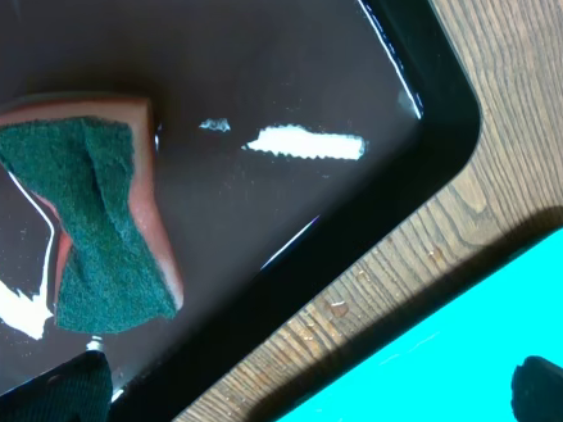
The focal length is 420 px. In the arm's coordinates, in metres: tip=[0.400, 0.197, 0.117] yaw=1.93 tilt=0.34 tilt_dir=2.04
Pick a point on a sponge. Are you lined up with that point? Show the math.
Sponge: at (71, 146)
Going straight down, the gripper lands at: (228, 200)
Offset right in the image ≈ -0.055 m
Offset up in the image ≈ 0.036 m
Image right, in the arm's axes = (cos(yaw), sin(yaw)) = (cos(1.93), sin(1.93)) = (-0.352, 0.936)
Image up, in the arm's axes = (-sin(yaw), cos(yaw)) = (-0.936, -0.352)
Move = offset right × image right + offset up × image up = -0.055 × (-0.352, 0.936) + 0.036 × (-0.936, -0.352) = (-0.014, -0.064) m
Target = tip + move = (0.400, 0.197) + (-0.014, -0.064) = (0.386, 0.133) m
Distance to move = √((-0.014)² + (-0.064)²) = 0.066 m
Lined up (within 0.02 m)? 0.066 ≥ 0.02, so no
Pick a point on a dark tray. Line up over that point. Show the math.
Dark tray: at (264, 60)
Going straight down, the gripper lands at: (228, 200)
Offset right in the image ≈ 0.020 m
Offset up in the image ≈ 0.061 m
Image right, in the arm's axes = (cos(yaw), sin(yaw)) = (cos(1.93), sin(1.93)) = (-0.352, 0.936)
Image up, in the arm's axes = (-sin(yaw), cos(yaw)) = (-0.936, -0.352)
Move = offset right × image right + offset up × image up = 0.020 × (-0.352, 0.936) + 0.061 × (-0.936, -0.352) = (-0.064, -0.003) m
Target = tip + move = (0.400, 0.197) + (-0.064, -0.003) = (0.336, 0.194) m
Distance to move = √((-0.064)² + (-0.003)²) = 0.064 m
Lined up before moving (within 0.02 m)? 0.064 ≥ 0.02, so no
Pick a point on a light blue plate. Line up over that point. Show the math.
Light blue plate: at (418, 403)
Going straight down, the gripper lands at: (228, 200)
Offset right in the image ≈ 0.131 m
Offset up in the image ≈ -0.178 m
Image right, in the arm's axes = (cos(yaw), sin(yaw)) = (cos(1.93), sin(1.93)) = (-0.352, 0.936)
Image up, in the arm's axes = (-sin(yaw), cos(yaw)) = (-0.936, -0.352)
Move = offset right × image right + offset up × image up = 0.131 × (-0.352, 0.936) + (-0.178) × (-0.936, -0.352) = (0.120, 0.185) m
Target = tip + move = (0.400, 0.197) + (0.120, 0.185) = (0.520, 0.382) m
Distance to move = √(0.120² + 0.185²) = 0.221 m
Lined up before moving (within 0.02 m)? 0.221 ≥ 0.02, so no
